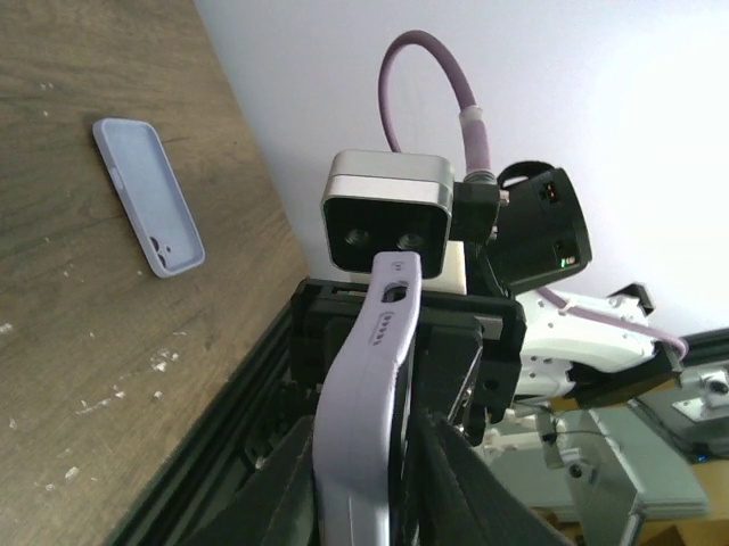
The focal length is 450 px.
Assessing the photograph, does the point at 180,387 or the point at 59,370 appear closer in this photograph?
the point at 59,370

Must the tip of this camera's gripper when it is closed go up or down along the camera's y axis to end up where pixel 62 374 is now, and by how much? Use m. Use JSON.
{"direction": "down", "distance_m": 0.034}

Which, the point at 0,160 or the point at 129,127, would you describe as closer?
the point at 0,160

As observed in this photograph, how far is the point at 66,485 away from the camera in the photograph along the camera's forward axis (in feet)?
0.96

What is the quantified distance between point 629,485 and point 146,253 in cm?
79.2

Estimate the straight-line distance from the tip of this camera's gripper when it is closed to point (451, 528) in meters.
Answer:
0.04

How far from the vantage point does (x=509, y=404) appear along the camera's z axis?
20.6 centimetres

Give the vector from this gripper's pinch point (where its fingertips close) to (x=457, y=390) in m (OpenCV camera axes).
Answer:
(0.030, 0.005, 0.061)

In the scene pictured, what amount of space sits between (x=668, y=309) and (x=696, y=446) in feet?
0.77

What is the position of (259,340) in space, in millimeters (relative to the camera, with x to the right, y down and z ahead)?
(-137, 79, 556)

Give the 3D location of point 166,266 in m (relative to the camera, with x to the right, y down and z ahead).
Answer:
(-0.196, -0.010, 0.430)

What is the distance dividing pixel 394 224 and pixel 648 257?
0.71 meters

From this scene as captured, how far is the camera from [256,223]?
0.63m

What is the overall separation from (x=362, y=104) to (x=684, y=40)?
44.7 centimetres

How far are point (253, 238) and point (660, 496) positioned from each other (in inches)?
150.56

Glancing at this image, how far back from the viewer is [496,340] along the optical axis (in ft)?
0.64

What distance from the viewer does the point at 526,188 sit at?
240mm

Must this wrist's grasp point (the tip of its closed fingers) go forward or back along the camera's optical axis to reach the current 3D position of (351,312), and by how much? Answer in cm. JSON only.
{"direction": "forward", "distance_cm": 8.5}

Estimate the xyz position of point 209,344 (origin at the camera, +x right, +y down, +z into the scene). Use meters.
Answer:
(-0.167, 0.070, 0.464)

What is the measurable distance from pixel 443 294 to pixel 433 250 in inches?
1.62

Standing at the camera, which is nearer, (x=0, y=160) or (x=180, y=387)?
(x=0, y=160)

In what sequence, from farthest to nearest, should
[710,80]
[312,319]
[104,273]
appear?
[710,80], [104,273], [312,319]

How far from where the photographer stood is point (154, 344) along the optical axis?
39.4 cm

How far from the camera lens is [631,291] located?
42.8cm

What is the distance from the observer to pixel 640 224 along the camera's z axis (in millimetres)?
693

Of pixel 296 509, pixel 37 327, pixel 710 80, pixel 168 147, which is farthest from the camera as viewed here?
pixel 710 80

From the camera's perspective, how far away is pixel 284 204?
774 mm
